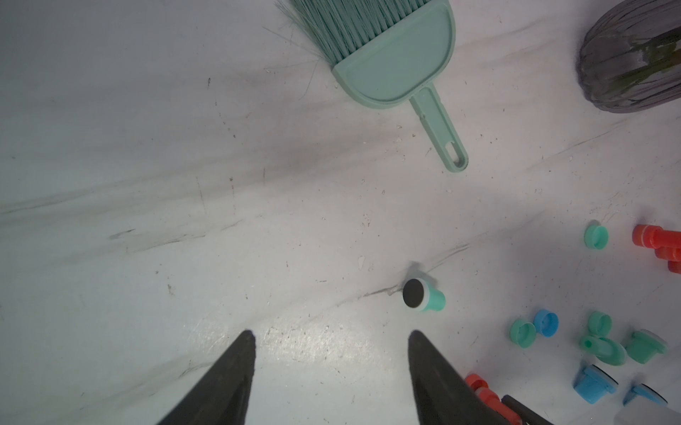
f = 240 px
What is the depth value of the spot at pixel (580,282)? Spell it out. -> Twenty-eight centimetres.
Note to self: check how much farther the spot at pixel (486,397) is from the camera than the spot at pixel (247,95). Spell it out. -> Five centimetres.
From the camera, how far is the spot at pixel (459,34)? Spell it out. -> Twenty-two centimetres.
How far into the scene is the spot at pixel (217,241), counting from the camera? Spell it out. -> Eighteen centimetres.
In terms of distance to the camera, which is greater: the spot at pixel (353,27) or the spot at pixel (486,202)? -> The spot at pixel (486,202).
